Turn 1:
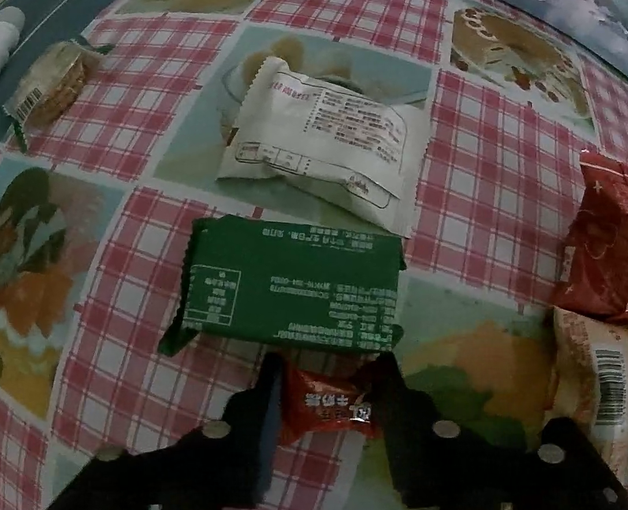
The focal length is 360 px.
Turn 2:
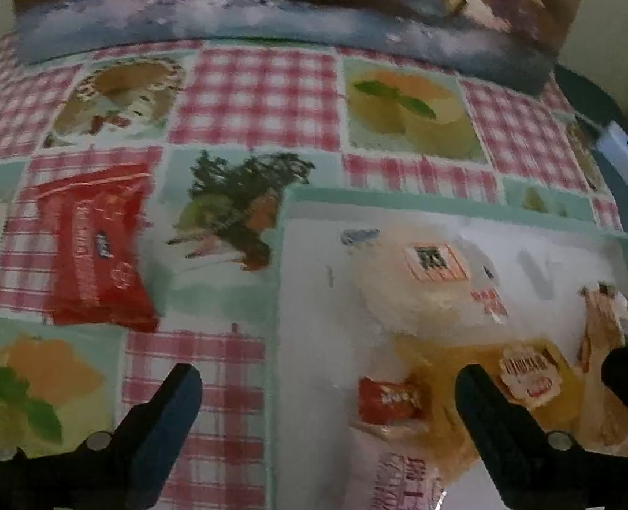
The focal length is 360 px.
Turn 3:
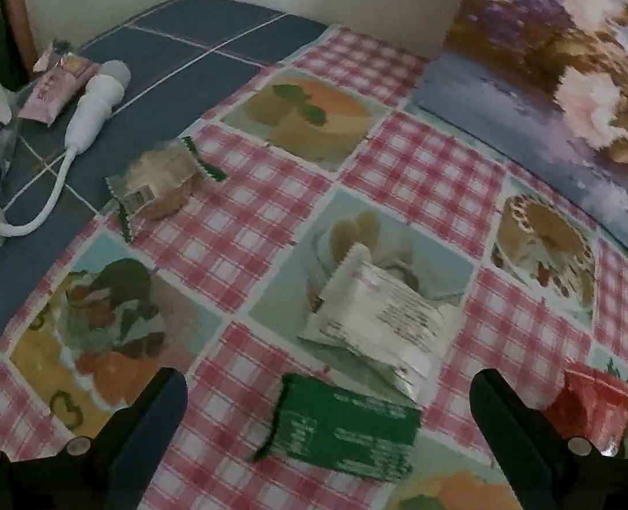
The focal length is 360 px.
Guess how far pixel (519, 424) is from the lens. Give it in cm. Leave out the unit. 7.2
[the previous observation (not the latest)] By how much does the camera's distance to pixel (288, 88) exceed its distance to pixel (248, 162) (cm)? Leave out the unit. 3.4
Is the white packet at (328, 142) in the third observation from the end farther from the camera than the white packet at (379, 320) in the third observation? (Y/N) N
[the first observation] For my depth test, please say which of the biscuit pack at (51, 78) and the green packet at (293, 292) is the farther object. biscuit pack
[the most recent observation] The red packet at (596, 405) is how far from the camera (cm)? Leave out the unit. 14.5
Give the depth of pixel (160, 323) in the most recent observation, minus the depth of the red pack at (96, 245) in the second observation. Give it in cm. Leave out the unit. 5.0
